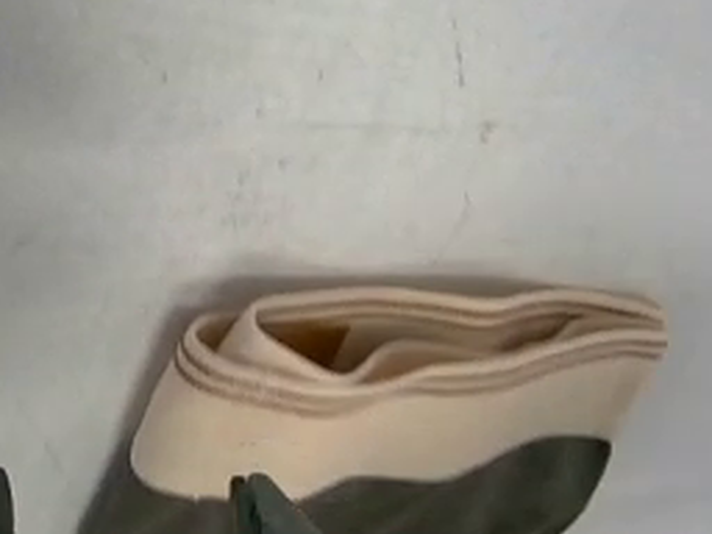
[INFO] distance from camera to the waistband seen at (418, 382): 0.238 m
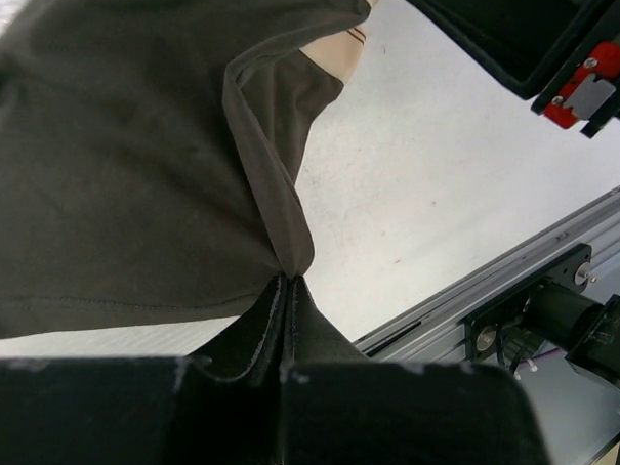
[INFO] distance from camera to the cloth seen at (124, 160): 0.199 m
